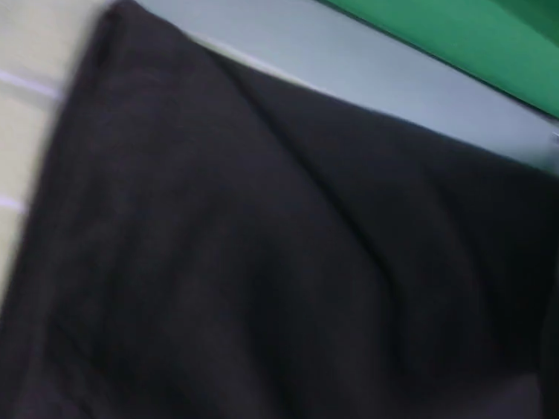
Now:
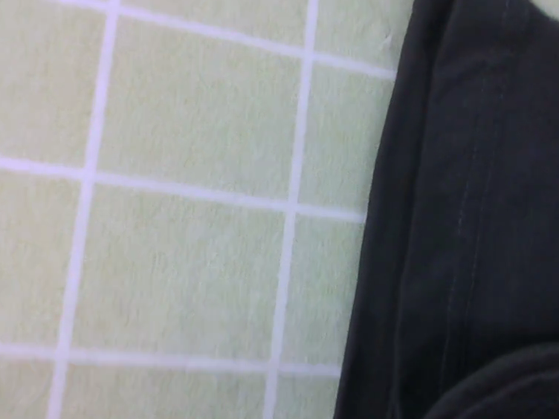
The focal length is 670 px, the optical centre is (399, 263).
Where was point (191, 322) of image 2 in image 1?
out of view
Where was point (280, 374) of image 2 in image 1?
out of view
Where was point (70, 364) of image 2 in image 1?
out of view
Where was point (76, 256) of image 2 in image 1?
out of view
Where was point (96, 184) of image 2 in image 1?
out of view
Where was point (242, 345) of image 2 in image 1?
out of view
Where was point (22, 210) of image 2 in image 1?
out of view
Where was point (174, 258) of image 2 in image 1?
out of view
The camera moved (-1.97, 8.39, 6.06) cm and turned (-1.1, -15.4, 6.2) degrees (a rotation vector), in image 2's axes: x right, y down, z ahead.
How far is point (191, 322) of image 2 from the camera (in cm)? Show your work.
Match in image 1: out of view, so can't triangulate
Estimated depth ~ 16.0 cm
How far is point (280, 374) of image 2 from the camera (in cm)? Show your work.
Match in image 1: out of view, so can't triangulate
Estimated depth ~ 16.6 cm
